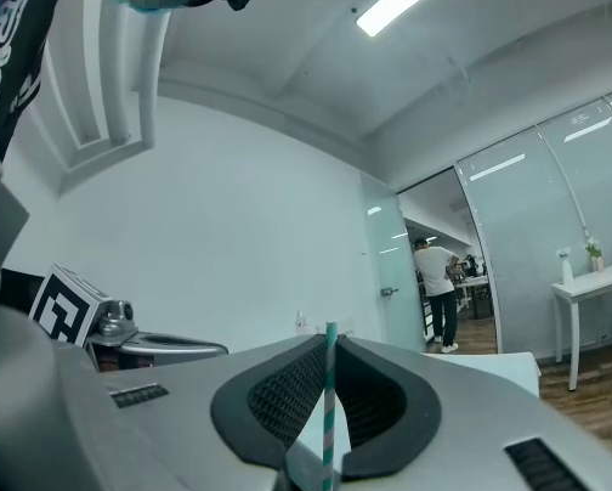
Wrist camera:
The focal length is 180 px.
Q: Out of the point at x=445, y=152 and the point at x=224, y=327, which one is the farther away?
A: the point at x=445, y=152
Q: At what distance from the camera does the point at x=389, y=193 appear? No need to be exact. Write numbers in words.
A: two hundred twenty centimetres
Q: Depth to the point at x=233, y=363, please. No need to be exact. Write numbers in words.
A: seven centimetres
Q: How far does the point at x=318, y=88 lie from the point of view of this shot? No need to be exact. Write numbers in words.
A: one hundred eighty-five centimetres
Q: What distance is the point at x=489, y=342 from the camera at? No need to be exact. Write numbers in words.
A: one hundred fifty-six centimetres
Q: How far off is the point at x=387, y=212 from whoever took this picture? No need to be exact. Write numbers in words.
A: two hundred six centimetres
